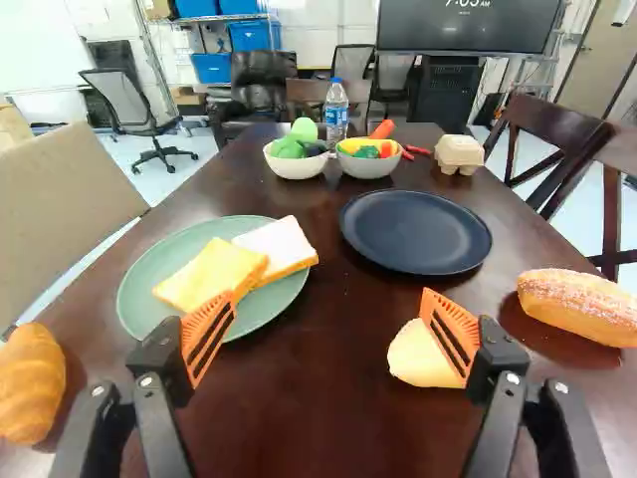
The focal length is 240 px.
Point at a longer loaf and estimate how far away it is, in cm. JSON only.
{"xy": [577, 308], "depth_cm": 25.0}
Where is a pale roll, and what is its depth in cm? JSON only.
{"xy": [423, 357], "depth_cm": 21.0}
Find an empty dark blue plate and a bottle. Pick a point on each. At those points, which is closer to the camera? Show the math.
Empty dark blue plate: pixel (415, 232), depth ~ 42.1 cm
Bottle: pixel (337, 112), depth ~ 62.8 cm
Comparison: 42.1 < 62.8
Answer: empty dark blue plate
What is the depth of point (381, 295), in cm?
32.1
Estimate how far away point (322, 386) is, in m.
0.233
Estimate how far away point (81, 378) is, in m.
0.237
